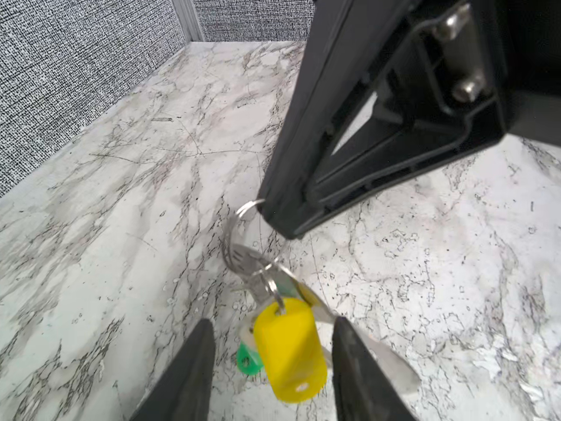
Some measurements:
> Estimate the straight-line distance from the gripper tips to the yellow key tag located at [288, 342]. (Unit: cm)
The gap between the jaw tips and the yellow key tag located at [288, 342] is about 0.7 cm.
